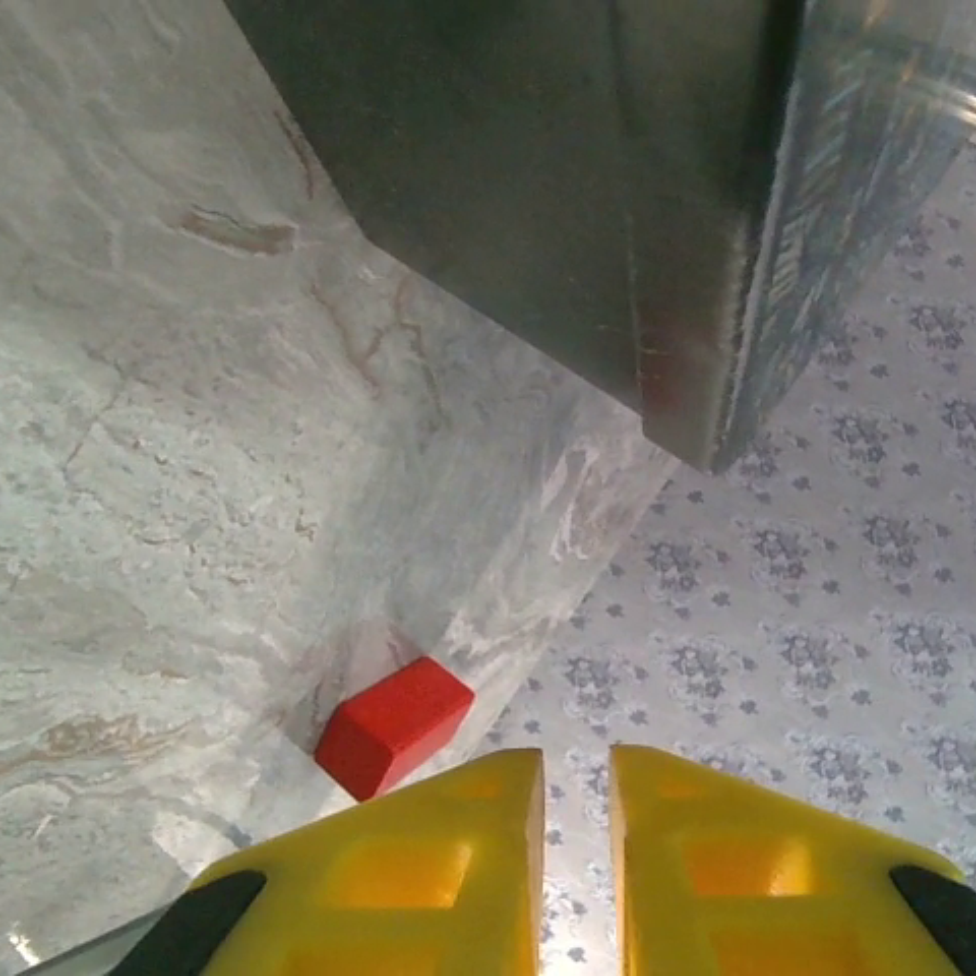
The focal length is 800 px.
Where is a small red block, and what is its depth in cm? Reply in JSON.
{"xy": [395, 726], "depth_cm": 30.4}
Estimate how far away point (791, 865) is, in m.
0.068
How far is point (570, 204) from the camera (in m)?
0.090
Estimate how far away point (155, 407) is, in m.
0.141
